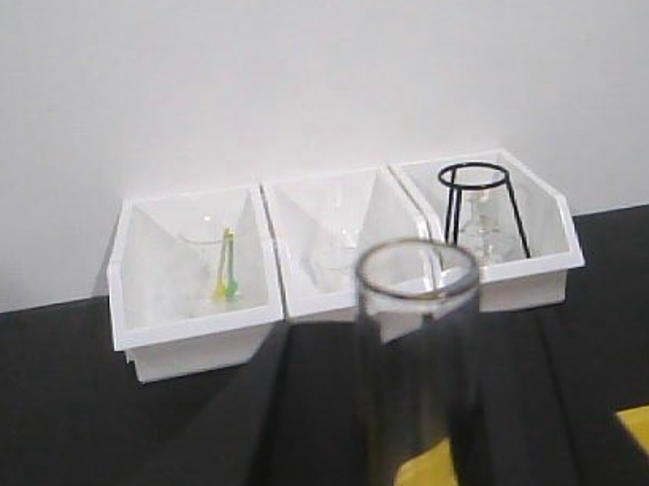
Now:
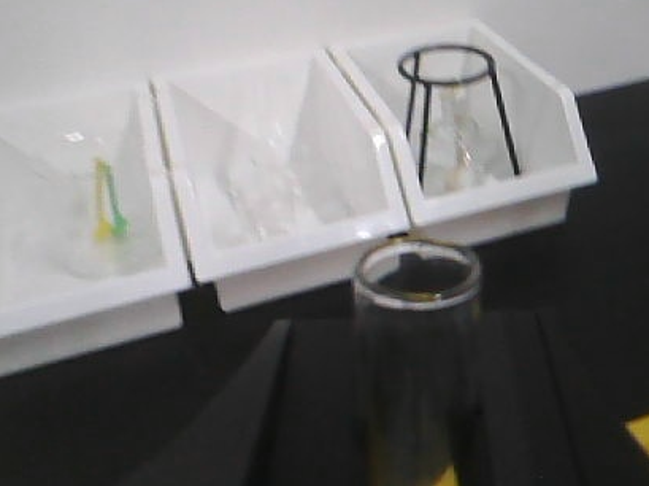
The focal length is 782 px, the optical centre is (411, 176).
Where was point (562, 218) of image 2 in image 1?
[562, 298]
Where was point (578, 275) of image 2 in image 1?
[569, 335]
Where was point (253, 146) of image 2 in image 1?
[329, 237]
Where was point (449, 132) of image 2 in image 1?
[477, 228]
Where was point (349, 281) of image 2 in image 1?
hidden
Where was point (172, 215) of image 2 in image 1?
[274, 268]
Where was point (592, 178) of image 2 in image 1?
[581, 264]
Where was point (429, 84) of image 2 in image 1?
[460, 188]
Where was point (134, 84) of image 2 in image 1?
[248, 186]
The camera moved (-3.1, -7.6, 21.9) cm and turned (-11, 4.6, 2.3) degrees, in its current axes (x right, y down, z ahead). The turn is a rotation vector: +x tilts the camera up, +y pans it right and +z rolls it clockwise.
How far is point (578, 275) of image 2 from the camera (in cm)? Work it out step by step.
Match in image 1: (569, 335)
Lens distortion: small
Without the rotation = (569, 335) rotated by (11, -4.6, -2.3) degrees = (505, 177)
Shift in y = 177 − 275 = -98 px
Pixels from centre = 177 − 176 = 1 px
Depth = (focal length × move down − pixels from centre × move ahead) / shift = (782 × (-7.6) − 1 × 21.9) / (-98) = (-5943.2 − 21.9) / (-98) = -5965.1 / (-98) = 60.9 cm
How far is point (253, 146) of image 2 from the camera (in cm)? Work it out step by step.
Match in image 1: (329, 237)
Lens distortion: small
Without the rotation = (329, 237) rotated by (11, -4.6, -2.3) degrees = (264, 91)
Shift in y = 91 − 146 = -55 px
Pixels from centre = 91 − 176 = -85 px
Depth = (focal length × move down − pixels from centre × move ahead) / shift = (782 × (-7.6) − (-85) × 21.9) / (-55) = (-5943.2 − (-1861.5)) / (-55) = -4081.7 / (-55) = 74.2 cm
